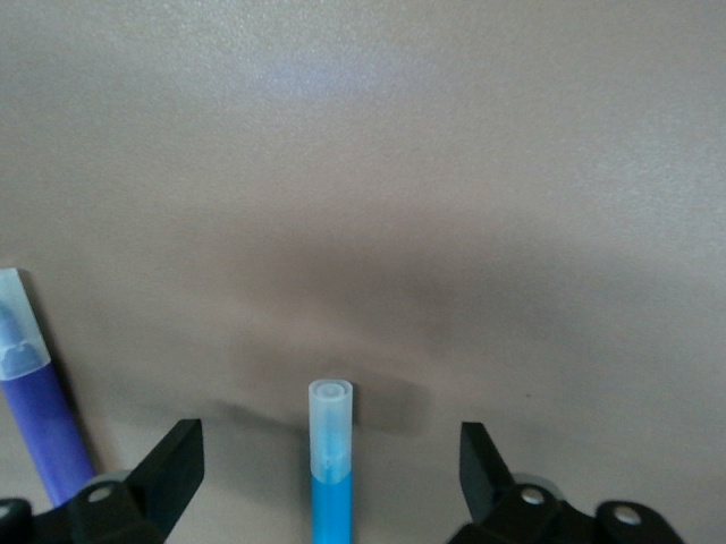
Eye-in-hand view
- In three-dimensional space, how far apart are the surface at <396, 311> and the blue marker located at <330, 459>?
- The estimated distance from the blue marker located at <330, 459> to the surface at <396, 311> is 0.060 metres.
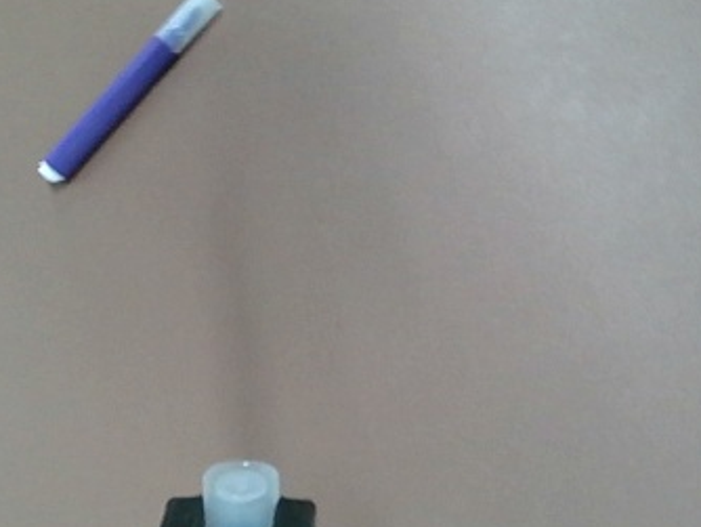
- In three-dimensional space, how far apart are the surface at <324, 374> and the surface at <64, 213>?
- The estimated distance from the surface at <64, 213> to the surface at <324, 374> is 0.173 metres.
